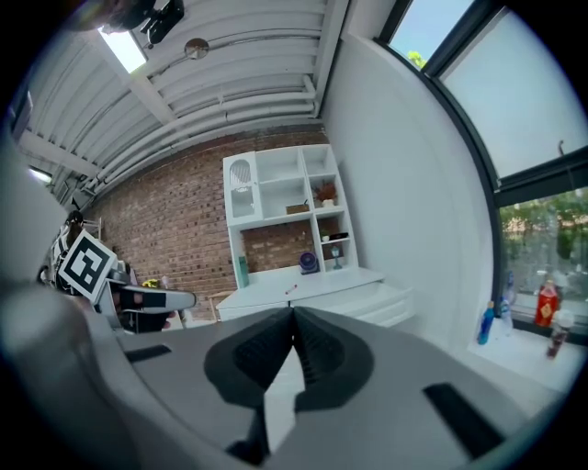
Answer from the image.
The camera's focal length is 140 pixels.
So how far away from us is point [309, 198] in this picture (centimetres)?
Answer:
Its depth is about 112 centimetres.
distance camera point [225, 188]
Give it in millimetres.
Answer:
The depth is 1067 millimetres.
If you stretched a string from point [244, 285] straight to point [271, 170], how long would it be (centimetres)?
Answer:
The distance is about 113 centimetres.
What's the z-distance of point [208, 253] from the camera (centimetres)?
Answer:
The camera is 132 centimetres from point [208, 253].
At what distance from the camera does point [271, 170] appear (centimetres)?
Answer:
That's 135 centimetres.
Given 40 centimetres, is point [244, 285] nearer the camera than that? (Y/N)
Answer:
N
